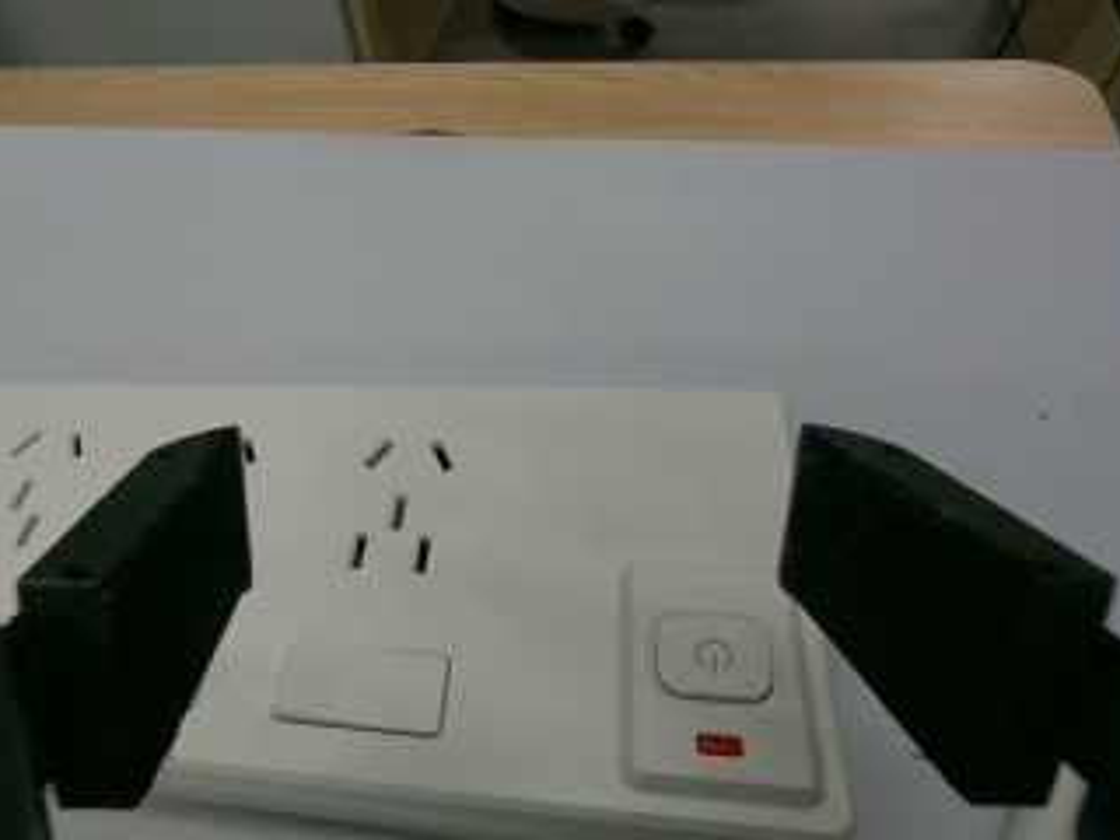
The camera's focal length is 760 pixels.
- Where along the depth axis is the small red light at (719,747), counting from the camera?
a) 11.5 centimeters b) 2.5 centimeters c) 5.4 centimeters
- a
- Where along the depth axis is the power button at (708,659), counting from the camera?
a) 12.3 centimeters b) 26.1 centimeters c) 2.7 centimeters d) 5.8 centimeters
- a
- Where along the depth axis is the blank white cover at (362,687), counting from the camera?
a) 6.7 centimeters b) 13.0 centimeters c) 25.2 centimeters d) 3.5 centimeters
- b
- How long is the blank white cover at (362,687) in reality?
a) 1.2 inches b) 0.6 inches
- a
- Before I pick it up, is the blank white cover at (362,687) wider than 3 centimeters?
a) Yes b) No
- b
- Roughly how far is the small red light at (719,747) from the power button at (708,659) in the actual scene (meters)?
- 0.014 meters.
